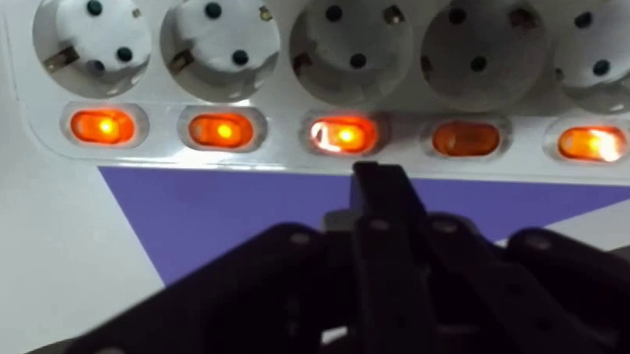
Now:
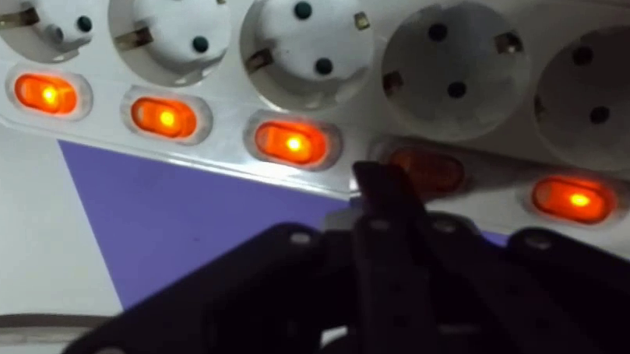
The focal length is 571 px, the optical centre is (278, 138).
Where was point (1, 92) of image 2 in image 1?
[57, 131]
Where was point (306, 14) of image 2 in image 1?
[336, 16]
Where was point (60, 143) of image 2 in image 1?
[100, 169]
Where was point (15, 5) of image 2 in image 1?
[55, 46]
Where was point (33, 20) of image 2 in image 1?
[73, 58]
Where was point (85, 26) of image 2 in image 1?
[125, 57]
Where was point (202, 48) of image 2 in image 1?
[242, 60]
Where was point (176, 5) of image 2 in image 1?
[214, 25]
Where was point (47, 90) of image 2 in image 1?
[104, 123]
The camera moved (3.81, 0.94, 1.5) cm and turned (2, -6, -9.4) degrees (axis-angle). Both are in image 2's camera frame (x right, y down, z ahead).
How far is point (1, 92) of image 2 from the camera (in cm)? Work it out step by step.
In image 1: (57, 131)
Lens distortion: small
Corrected for the turn = (57, 131) rotated by (-2, 6, 9.4) degrees = (126, 121)
Shift in x = 126 - 1 = 125 px
Pixels from centre = 126 - 278 = -152 px
Depth = (focal length * move right - pixels from centre * move ahead) / shift = (571 * 3.81 - (-152) * 1.5) / 125 = (2175.51 - (-228)) / 125 = 2403.51 / 125 = 19.2 cm
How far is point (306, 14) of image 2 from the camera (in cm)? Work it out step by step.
In image 1: (336, 16)
Lens distortion: small
Corrected for the turn = (336, 16) rotated by (-2, 6, 9.4) degrees = (414, 51)
Shift in x = 414 - 306 = 108 px
Pixels from centre = 414 - 278 = 136 px
Depth = (focal length * move right - pixels from centre * move ahead) / shift = (571 * 3.81 - 136 * 1.5) / 108 = (2175.51 - 204) / 108 = 1971.51 / 108 = 18.3 cm
